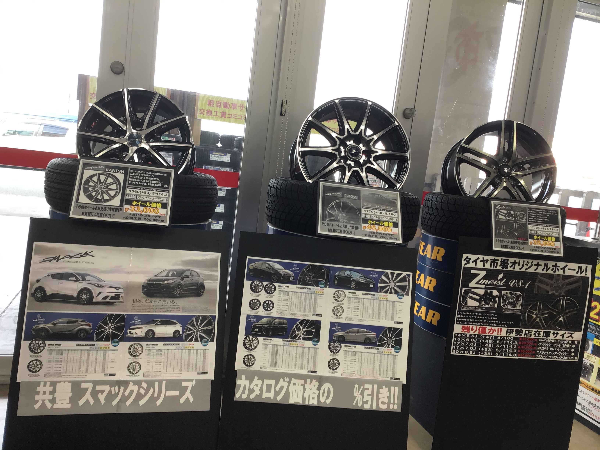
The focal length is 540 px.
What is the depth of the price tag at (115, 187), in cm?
173.2
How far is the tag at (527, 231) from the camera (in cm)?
221.2
